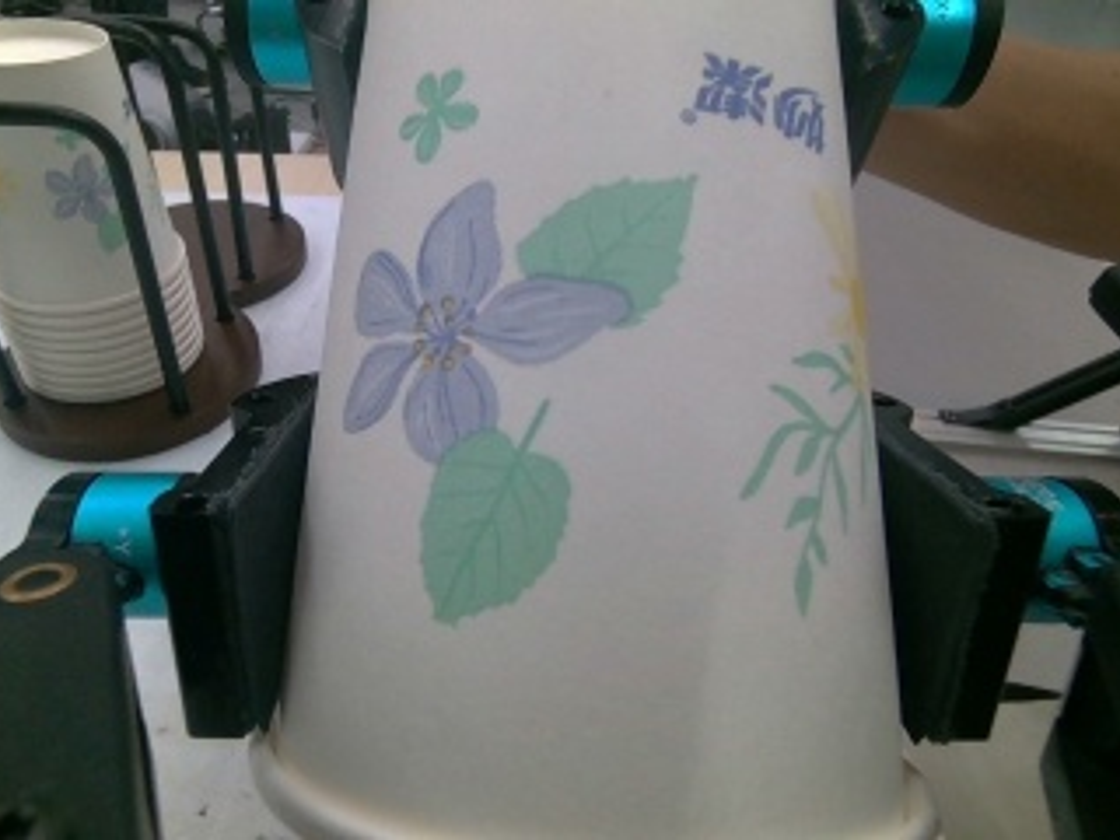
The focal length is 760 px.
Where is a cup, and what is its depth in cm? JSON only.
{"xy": [593, 435], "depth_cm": 6.8}
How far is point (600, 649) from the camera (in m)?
0.066
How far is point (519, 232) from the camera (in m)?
0.070
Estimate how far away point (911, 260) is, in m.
1.777
